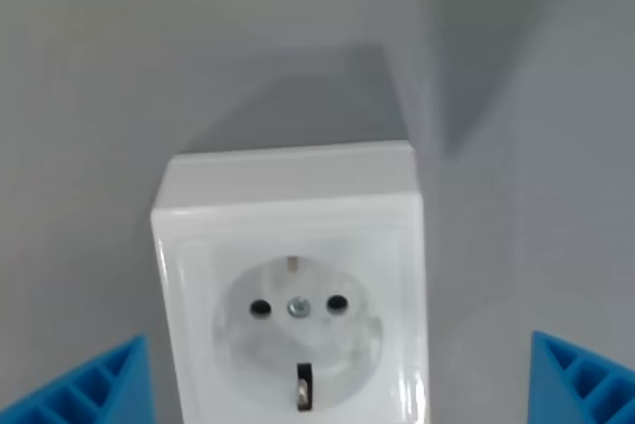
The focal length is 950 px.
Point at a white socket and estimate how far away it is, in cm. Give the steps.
Location: (292, 246)
Endpoints: (166, 301), (424, 285)
Span in the image = √((424 - 166)² + (301 - 285)²) = 258 px
Physical span ≈ 5.9 cm
Depth = focal length · physical span / span in the image = 950 · 5.9 / 258 = 21.7 cm
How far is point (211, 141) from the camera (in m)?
0.251
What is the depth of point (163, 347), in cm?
27.8
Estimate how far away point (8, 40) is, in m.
0.240
